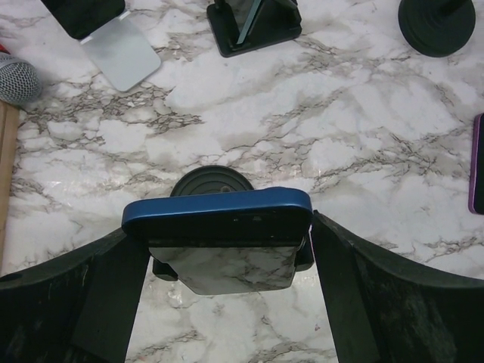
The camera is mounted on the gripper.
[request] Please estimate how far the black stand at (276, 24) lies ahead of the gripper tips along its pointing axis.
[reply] 32.6 cm
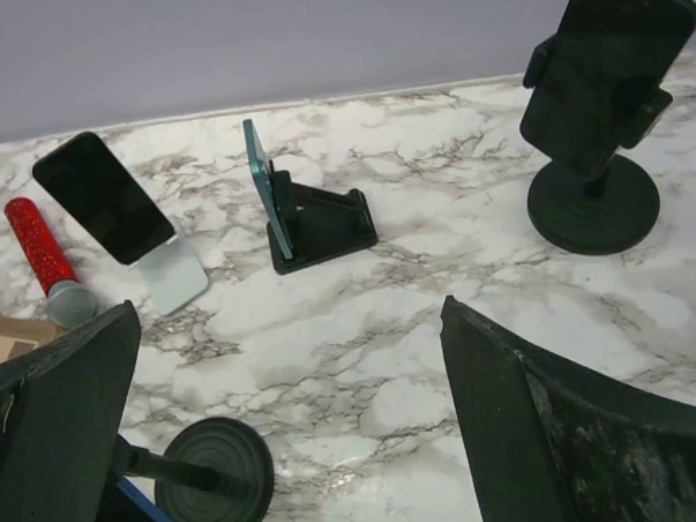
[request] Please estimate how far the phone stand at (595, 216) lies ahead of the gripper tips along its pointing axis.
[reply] 24.9 cm
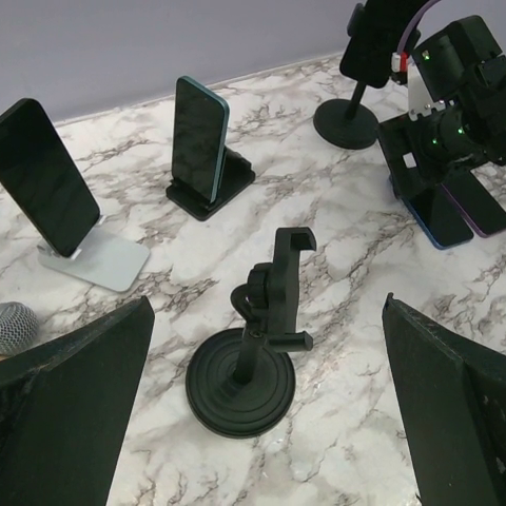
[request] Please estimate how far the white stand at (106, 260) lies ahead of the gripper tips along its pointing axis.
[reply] 21.9 cm
